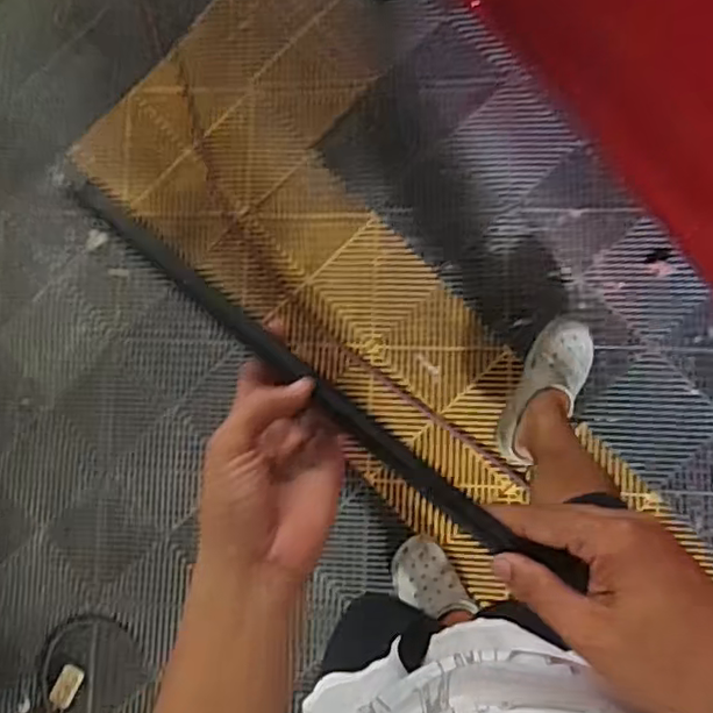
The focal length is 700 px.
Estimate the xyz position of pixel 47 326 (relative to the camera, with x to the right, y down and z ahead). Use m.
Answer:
(-0.679, -0.063, 1.497)

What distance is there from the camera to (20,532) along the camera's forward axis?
4.706ft

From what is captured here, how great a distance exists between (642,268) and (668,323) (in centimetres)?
12.1

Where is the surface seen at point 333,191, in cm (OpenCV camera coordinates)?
(-5.4, -34.6, 152.8)

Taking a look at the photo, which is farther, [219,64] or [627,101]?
[219,64]

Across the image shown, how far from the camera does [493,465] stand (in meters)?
1.40

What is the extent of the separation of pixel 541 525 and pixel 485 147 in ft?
4.08

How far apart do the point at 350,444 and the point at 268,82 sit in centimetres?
80.8

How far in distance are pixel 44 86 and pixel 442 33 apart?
87.8cm

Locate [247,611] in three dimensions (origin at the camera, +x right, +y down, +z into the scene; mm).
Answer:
(-60, 140, 368)

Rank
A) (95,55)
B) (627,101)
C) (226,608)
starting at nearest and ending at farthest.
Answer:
(226,608)
(627,101)
(95,55)

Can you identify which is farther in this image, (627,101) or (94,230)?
(94,230)

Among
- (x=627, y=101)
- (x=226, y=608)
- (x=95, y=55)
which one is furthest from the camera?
(x=95, y=55)

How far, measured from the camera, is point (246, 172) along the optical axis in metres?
1.54

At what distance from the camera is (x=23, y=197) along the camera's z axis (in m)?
1.53

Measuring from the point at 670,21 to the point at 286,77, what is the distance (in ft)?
2.68

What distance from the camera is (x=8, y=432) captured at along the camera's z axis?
4.791 feet

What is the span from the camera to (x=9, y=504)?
144.5 cm

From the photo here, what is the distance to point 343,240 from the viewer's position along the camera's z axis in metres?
1.51

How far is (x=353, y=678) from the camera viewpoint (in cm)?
59.8

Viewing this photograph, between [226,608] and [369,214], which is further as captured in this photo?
[369,214]

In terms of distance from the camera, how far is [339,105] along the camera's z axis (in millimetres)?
1537

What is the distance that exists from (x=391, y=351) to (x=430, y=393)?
11.8 cm
